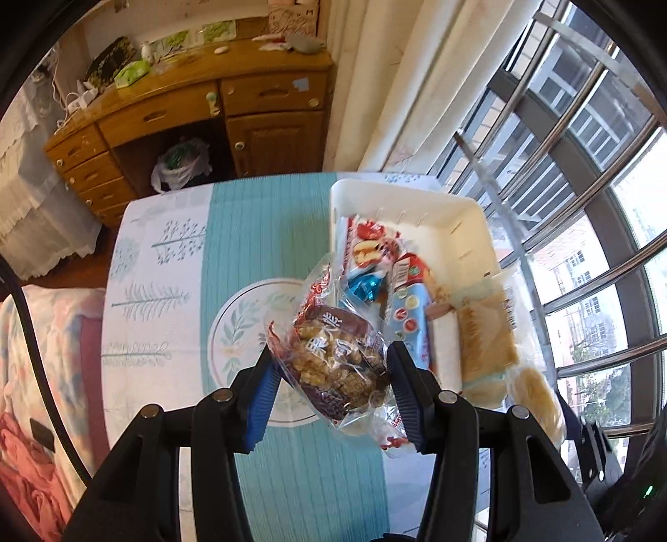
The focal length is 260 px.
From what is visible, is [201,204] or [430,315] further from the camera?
[201,204]

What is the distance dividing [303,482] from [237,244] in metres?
0.36

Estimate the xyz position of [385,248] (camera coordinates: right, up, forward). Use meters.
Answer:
(0.070, 0.044, 0.325)

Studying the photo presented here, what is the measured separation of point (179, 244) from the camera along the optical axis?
14.52 inches

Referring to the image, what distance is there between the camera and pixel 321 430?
296 mm

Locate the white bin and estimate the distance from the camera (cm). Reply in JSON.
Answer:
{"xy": [417, 200], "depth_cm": 36.8}

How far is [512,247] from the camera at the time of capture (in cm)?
39.9

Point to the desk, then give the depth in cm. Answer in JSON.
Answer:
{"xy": [259, 233], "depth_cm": 39.0}

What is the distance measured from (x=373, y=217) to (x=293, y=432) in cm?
34.3

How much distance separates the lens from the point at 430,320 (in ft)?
0.91

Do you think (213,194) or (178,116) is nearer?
(213,194)

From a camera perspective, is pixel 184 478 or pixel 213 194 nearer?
pixel 184 478

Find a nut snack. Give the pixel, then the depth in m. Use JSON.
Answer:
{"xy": [338, 358], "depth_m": 0.095}

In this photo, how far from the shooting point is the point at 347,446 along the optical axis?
290 millimetres

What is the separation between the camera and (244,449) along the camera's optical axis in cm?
6.2

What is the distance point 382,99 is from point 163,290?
0.45 m

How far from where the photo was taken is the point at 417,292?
28.6 cm

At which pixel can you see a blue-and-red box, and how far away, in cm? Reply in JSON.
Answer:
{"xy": [411, 317], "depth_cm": 27.4}

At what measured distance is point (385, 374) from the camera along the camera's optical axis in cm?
10.3

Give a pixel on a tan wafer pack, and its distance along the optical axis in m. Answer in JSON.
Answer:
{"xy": [488, 337], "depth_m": 0.281}

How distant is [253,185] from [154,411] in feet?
1.42

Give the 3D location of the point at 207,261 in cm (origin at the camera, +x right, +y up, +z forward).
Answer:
(-19.2, 3.3, 36.4)
